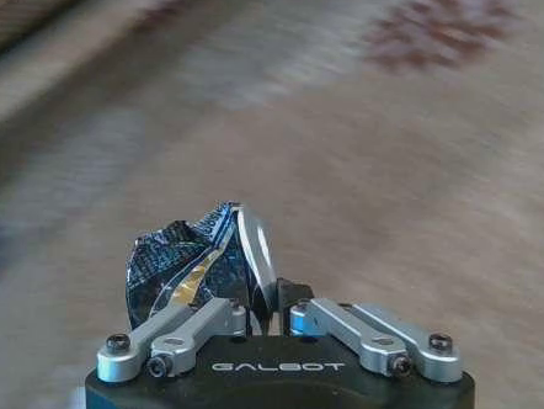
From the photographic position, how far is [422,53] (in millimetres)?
669

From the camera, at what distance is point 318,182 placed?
0.58 meters

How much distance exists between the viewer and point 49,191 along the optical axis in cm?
84.1

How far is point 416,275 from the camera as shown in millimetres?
453

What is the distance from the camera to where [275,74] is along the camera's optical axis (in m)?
0.79

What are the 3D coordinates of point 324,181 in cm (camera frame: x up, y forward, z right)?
(2.8, 58.0, 6.1)

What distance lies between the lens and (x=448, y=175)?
1.684ft

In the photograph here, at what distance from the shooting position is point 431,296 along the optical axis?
433 millimetres

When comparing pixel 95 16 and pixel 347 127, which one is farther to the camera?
pixel 95 16

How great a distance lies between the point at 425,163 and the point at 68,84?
970mm

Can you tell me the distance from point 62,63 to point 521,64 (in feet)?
3.89

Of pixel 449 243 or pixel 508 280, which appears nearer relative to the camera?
pixel 508 280

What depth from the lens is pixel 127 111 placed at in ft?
3.04

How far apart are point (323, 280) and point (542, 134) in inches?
10.44

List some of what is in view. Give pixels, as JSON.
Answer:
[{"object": "crumpled dark wrapper", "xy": [179, 261]}]

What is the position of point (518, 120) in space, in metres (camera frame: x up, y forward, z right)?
(0.090, 0.525, 0.261)

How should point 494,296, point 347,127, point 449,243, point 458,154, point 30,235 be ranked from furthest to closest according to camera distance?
point 30,235, point 347,127, point 458,154, point 449,243, point 494,296

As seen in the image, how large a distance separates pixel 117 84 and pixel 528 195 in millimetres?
862
